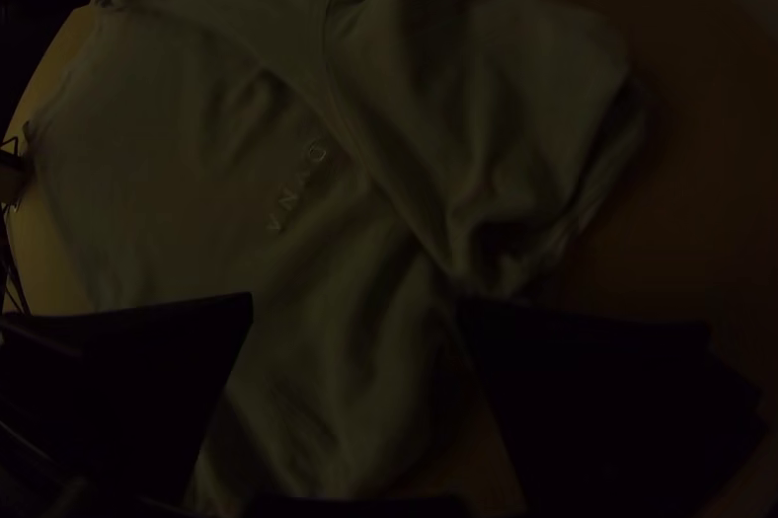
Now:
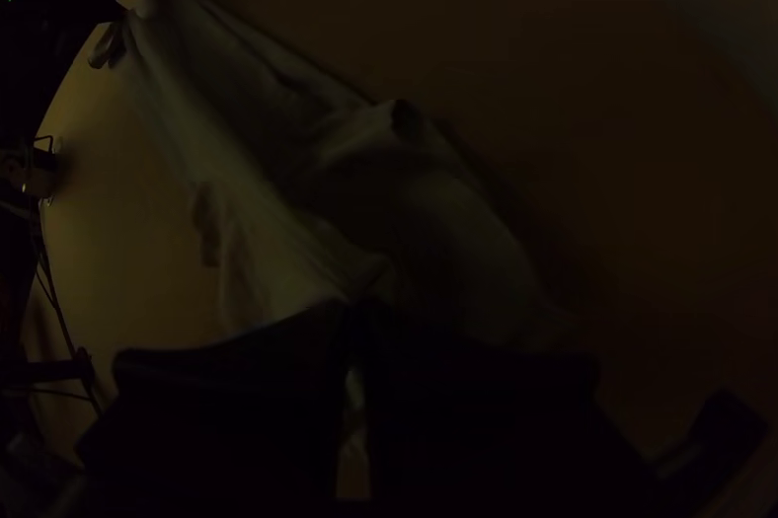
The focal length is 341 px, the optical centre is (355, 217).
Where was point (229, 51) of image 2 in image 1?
out of view
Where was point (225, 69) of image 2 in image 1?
out of view
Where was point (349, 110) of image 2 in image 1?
out of view
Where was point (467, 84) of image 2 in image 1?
out of view
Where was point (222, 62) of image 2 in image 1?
out of view
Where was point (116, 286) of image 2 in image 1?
[106, 250]
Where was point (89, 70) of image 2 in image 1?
[57, 64]
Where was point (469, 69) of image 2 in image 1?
out of view
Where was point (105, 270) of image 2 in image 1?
[89, 239]
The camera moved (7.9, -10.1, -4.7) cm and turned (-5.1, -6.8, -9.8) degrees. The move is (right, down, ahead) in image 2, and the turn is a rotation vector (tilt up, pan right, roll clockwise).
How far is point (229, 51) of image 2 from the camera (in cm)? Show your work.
In image 1: out of view, so can't triangulate
Depth by eye ≈ 22.5 cm
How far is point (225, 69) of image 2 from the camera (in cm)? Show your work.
In image 1: out of view, so can't triangulate
Depth by eye ≈ 22.2 cm
